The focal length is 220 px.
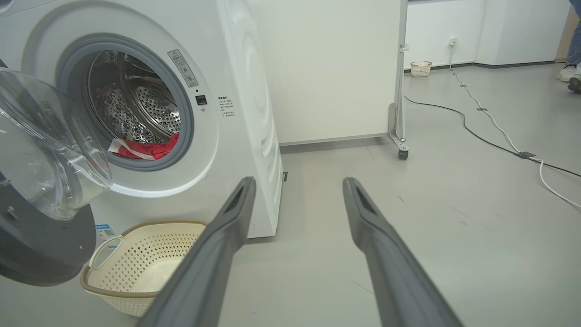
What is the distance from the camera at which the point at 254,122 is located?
57.6 cm

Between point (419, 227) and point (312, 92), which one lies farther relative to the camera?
point (312, 92)

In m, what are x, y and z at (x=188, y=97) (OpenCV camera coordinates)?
(-0.229, -0.186, 0.496)

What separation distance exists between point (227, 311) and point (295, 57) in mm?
936

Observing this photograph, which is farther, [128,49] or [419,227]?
[419,227]

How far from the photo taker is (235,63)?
1.514ft

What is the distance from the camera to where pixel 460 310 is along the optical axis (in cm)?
45.5

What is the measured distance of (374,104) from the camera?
3.372 ft

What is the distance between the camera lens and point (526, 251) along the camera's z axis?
0.544 meters

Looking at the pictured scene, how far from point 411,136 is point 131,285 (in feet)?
4.436

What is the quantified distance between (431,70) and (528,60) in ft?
2.986

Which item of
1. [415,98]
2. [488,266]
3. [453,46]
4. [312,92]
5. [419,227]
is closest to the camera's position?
[488,266]

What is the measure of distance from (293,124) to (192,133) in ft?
2.038

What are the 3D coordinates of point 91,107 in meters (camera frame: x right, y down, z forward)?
(-0.506, -0.187, 0.551)

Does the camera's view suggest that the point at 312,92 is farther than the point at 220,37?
Yes

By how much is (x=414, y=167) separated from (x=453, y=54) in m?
2.314

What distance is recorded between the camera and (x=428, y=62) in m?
2.346

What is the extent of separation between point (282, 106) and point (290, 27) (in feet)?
1.019

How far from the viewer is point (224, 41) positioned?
16.67 inches

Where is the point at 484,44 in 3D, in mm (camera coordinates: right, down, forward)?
(2026, -1420, 2211)

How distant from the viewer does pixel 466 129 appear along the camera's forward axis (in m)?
1.169

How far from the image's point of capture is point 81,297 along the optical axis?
0.614m

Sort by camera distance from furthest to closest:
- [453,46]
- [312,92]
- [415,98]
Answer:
[453,46], [415,98], [312,92]
